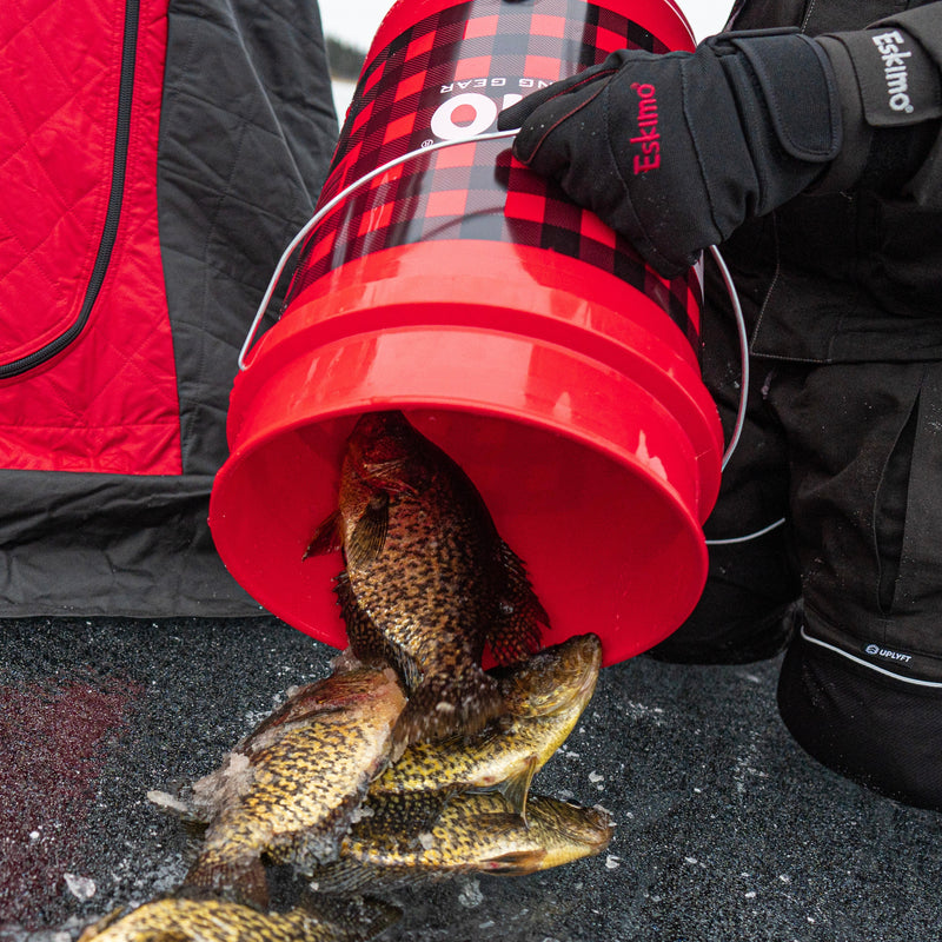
The distance from the fish located at (425, 578) to the black glove located at (687, 137) is 30 centimetres.
Relative to the camera, the fish located at (425, 578) sits at a depth of 83 centimetres.
As far as I can tell, point (869, 756) is 97 centimetres from the camera.
In this photo, of point (829, 375) and the black glove located at (687, 137), the more distant one is point (829, 375).
Depth comparison of point (718, 714) and point (265, 768): the farther is point (718, 714).
